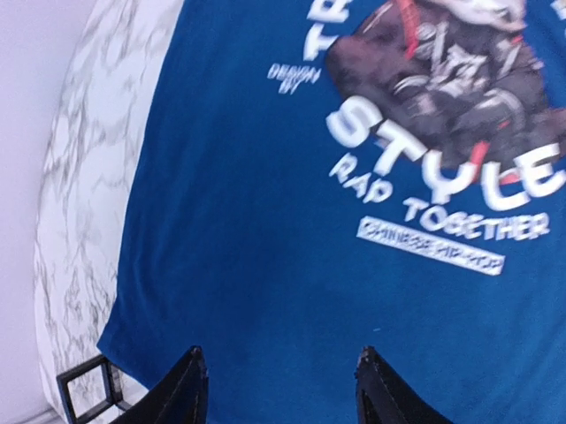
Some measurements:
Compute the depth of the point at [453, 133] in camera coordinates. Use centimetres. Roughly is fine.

About 16cm

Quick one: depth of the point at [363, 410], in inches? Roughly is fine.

About 3in

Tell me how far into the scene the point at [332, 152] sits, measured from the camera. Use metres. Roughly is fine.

About 0.18m

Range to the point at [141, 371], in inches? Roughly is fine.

About 9in

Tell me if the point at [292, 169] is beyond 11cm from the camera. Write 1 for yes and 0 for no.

1

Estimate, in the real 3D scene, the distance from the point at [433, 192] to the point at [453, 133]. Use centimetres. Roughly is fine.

About 4cm

